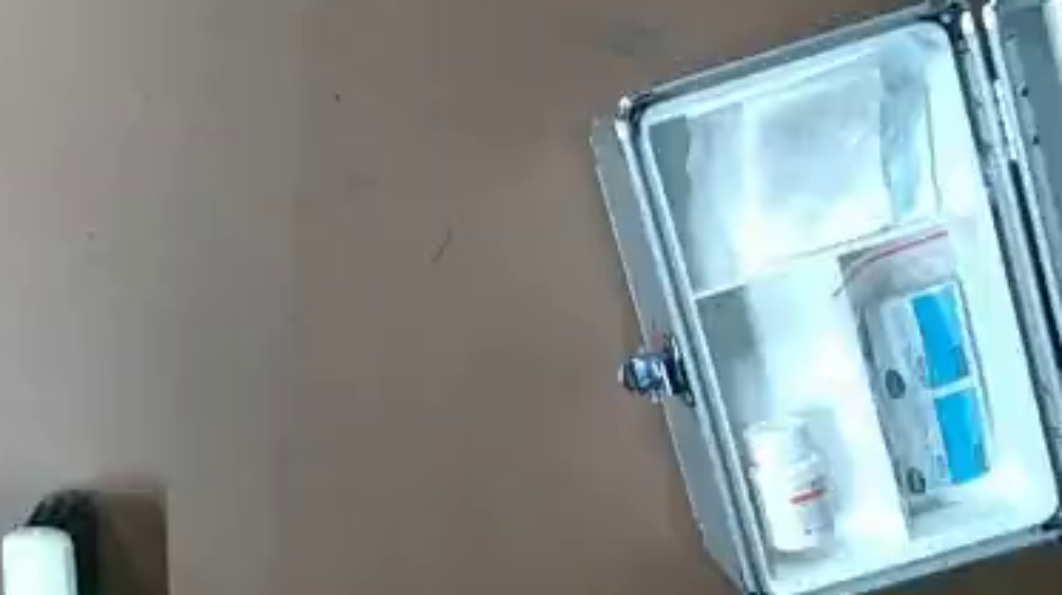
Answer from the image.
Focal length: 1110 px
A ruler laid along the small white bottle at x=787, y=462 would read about 2.4 in.
